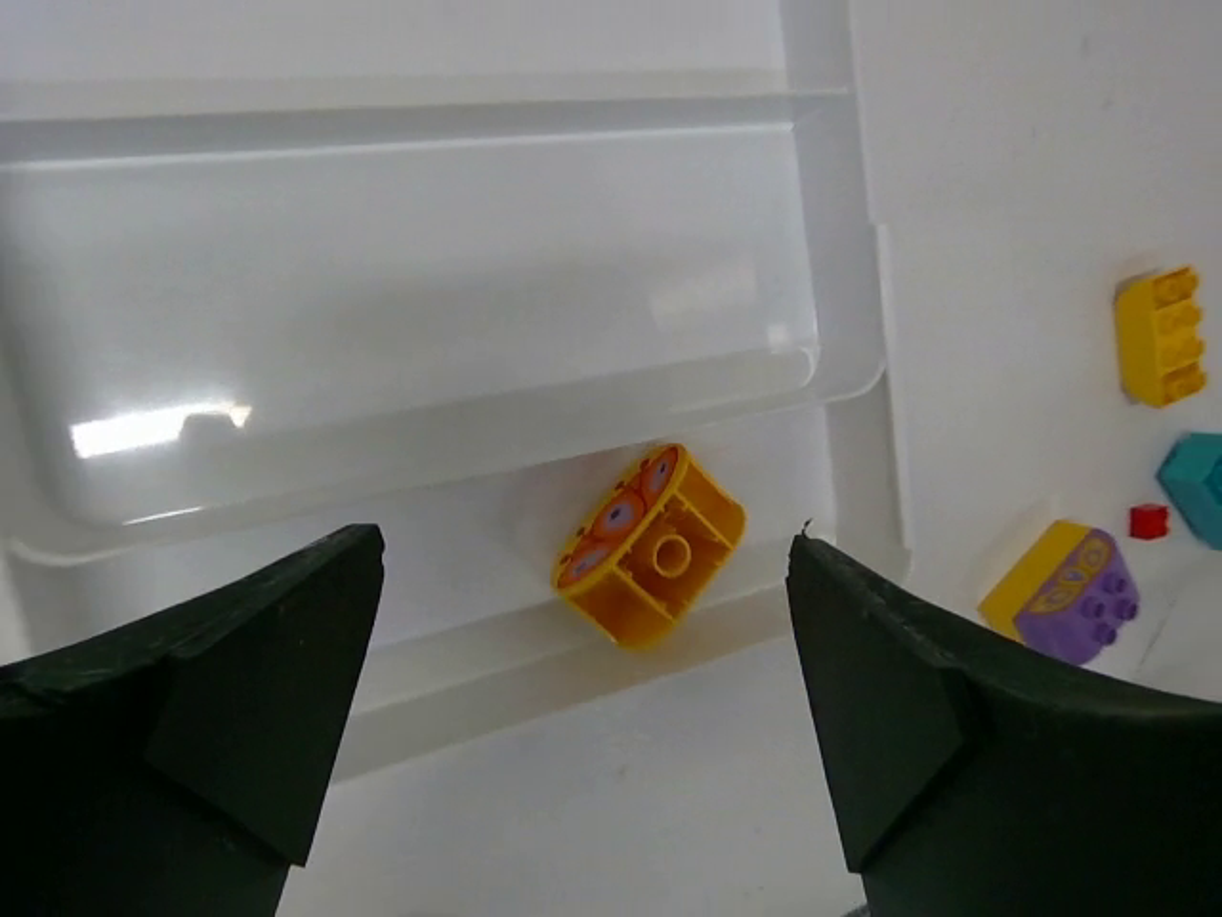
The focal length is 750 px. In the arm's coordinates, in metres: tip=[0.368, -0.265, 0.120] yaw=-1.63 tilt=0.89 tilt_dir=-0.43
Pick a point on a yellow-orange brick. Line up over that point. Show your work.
Yellow-orange brick: pixel (650, 551)
Going straight down, the gripper lands at: (460, 492)
Offset right in the image ≈ 0.049 m
Offset up in the image ≈ -0.015 m
Image right, in the arm's axes = (cos(yaw), sin(yaw)) = (cos(-1.63), sin(-1.63)) = (-0.059, -0.998)
Image up, in the arm's axes = (-sin(yaw), cos(yaw)) = (0.998, -0.059)
Move = offset right * image right + offset up * image up = 0.049 * (-0.059, -0.998) + (-0.015) * (0.998, -0.059) = (-0.018, -0.048) m
New position = tip + move = (0.368, -0.265) + (-0.018, -0.048) = (0.350, -0.313) m
Distance to move = sqrt((-0.018)^2 + (-0.048)^2) = 0.051 m
Already lined up (within 0.02 m)? 0.051 >= 0.02, so no
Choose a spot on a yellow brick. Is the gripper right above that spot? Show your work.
Yellow brick: pixel (1163, 335)
Going straight down, the gripper lands at: (460, 492)
Offset right in the image ≈ 0.329 m
Offset up in the image ≈ 0.067 m
Image right, in the arm's axes = (cos(yaw), sin(yaw)) = (cos(-1.63), sin(-1.63)) = (-0.059, -0.998)
Image up, in the arm's axes = (-sin(yaw), cos(yaw)) = (0.998, -0.059)
Move = offset right * image right + offset up * image up = 0.329 * (-0.059, -0.998) + 0.067 * (0.998, -0.059) = (0.047, -0.332) m
New position = tip + move = (0.368, -0.265) + (0.047, -0.332) = (0.415, -0.597) m
Distance to move = sqrt(0.047^2 + (-0.332)^2) = 0.335 m
Lined up (within 0.02 m)? 0.335 >= 0.02, so no
